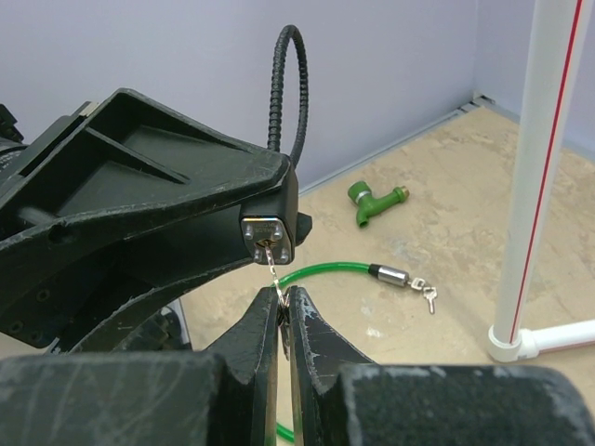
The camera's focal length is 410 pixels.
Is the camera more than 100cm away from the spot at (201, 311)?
Nope
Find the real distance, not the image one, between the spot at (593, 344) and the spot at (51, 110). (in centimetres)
78.9
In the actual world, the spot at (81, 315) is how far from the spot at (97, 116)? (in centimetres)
8.6
